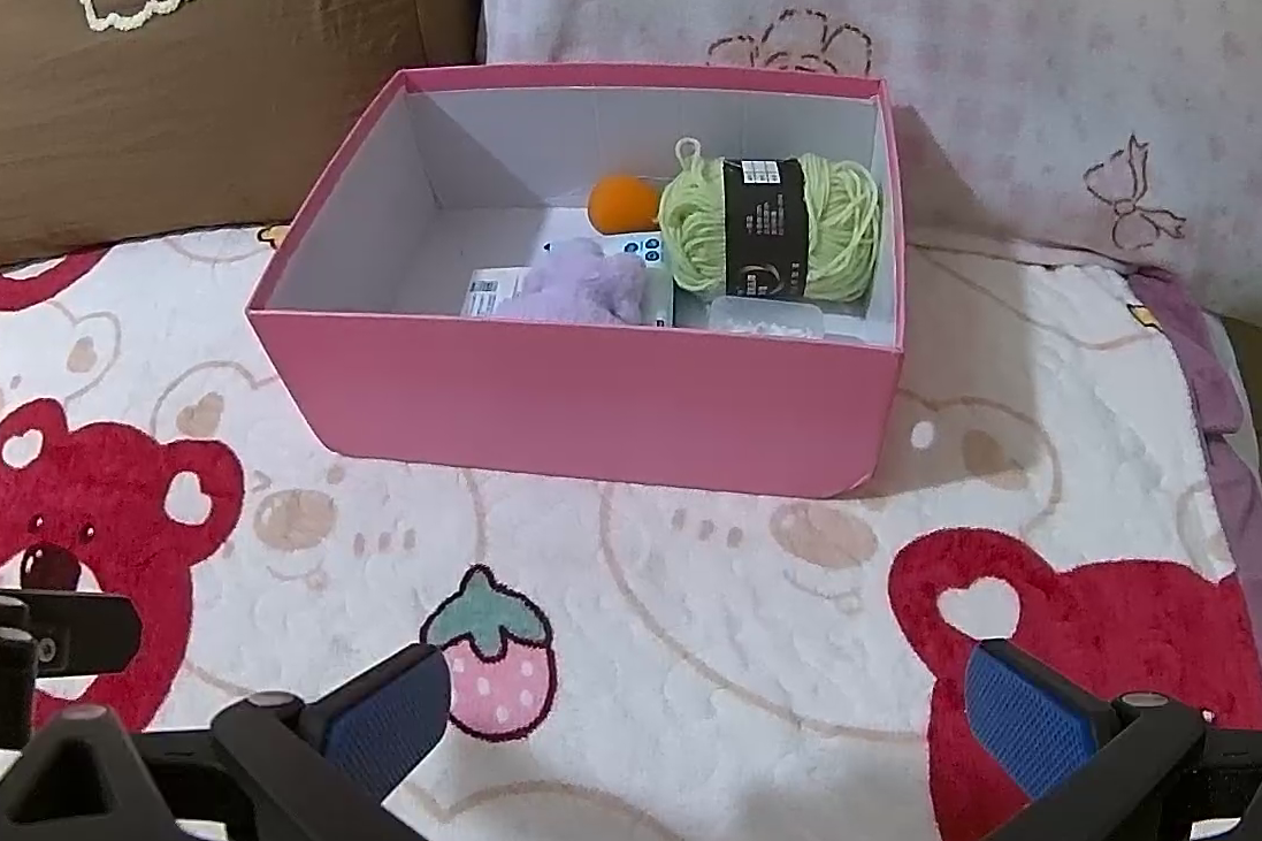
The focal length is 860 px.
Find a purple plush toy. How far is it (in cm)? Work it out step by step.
Pixel: (574, 282)
Endpoints: (525, 276), (645, 286)
Apparent span = sqrt((645 - 525)**2 + (286 - 276)**2) = 120 px
True span ~ 6.2 cm
Depth = focal length * true span / apparent span = 860 * 6.2 / 120 = 44.4 cm
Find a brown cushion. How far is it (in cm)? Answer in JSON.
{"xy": [31, 131], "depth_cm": 45.2}
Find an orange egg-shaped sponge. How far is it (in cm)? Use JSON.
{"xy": [626, 204], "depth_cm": 48.2}
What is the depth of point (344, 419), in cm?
39.0
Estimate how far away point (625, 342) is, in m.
0.324
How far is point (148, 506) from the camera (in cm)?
40.1
